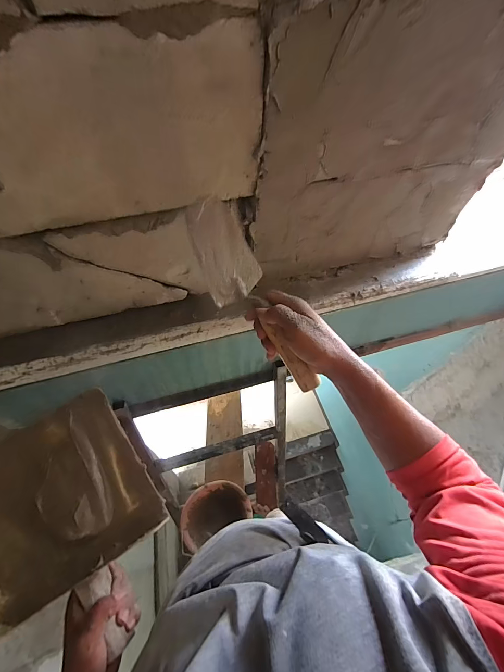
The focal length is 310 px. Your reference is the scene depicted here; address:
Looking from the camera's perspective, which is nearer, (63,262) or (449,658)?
(449,658)

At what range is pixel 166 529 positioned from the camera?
2220mm

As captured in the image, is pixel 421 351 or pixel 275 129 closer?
pixel 275 129

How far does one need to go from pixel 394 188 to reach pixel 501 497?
48.0cm

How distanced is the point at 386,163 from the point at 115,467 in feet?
2.033

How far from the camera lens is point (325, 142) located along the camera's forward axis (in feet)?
1.402

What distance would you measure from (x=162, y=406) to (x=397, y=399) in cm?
82.8

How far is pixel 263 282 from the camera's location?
0.631 metres

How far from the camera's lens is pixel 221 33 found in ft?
0.999

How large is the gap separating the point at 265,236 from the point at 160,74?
0.273 metres

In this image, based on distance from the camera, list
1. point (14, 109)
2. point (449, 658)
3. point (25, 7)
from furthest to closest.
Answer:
point (14, 109)
point (25, 7)
point (449, 658)

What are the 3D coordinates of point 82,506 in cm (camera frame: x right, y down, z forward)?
(-23.0, 23.0, 41.6)

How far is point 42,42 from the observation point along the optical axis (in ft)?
0.900

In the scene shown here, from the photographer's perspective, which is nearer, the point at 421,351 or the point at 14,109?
the point at 14,109

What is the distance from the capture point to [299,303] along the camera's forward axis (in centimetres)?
38.8

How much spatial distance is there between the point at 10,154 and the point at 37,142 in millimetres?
32

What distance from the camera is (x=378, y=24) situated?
0.331 metres

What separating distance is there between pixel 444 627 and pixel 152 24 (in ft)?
1.736

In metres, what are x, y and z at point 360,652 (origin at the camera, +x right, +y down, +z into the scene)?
(0.071, 0.207, 0.201)

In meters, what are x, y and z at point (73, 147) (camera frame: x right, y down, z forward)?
(-0.201, -0.212, 0.346)

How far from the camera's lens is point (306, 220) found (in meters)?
0.536

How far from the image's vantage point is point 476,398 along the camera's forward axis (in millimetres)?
1709

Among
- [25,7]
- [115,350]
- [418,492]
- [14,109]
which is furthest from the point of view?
[115,350]
